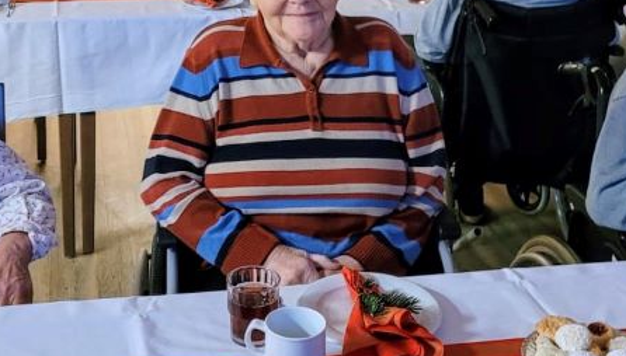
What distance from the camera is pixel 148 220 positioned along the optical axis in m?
3.52

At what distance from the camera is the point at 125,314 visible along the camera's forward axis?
4.57ft

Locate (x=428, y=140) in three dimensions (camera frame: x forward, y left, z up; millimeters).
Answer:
(1939, -205, 66)

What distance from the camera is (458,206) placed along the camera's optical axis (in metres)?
3.34

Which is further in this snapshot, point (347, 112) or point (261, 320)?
point (347, 112)

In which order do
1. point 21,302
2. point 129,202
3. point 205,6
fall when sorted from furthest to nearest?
point 129,202 > point 205,6 > point 21,302

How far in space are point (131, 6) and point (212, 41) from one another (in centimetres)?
130

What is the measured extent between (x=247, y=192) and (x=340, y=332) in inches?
22.9

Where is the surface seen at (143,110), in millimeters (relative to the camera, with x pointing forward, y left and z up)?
(4848, 750, 302)

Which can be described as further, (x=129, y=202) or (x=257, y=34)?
(x=129, y=202)

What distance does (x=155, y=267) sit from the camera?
75.6 inches

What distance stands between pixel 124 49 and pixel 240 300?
1.85 metres

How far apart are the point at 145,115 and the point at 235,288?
3492 mm

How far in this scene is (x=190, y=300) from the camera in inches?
56.6

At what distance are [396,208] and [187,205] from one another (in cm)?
37

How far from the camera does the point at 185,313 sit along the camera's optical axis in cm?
140

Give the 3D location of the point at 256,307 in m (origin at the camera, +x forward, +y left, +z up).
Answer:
(1.32, 0.07, -0.16)

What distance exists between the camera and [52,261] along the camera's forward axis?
3.20m

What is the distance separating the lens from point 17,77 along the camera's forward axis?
299cm

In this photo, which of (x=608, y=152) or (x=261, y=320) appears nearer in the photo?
(x=261, y=320)

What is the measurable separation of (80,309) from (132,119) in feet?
10.9

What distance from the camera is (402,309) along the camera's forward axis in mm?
1314

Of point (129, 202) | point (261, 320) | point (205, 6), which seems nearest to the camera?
point (261, 320)
